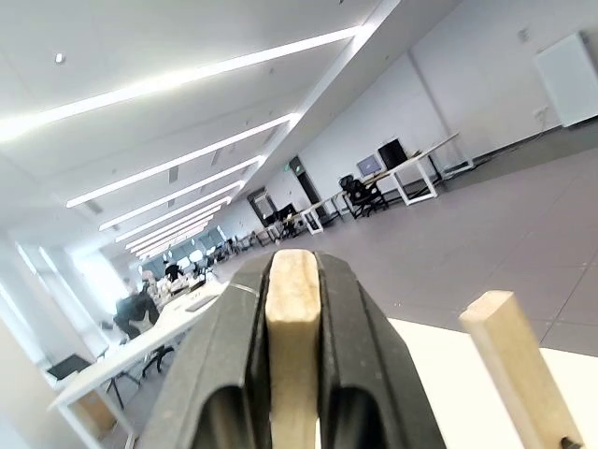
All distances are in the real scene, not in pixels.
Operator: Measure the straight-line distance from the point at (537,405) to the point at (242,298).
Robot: 21 centimeters
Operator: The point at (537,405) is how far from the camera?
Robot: 17 centimeters
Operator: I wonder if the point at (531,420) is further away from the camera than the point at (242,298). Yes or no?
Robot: yes
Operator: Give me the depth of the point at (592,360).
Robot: 34 centimeters
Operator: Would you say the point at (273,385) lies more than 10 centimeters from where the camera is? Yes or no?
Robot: no
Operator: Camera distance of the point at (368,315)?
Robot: 7 centimeters
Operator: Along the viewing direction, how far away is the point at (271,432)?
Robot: 8 centimeters
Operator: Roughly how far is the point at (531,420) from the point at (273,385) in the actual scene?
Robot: 19 centimeters
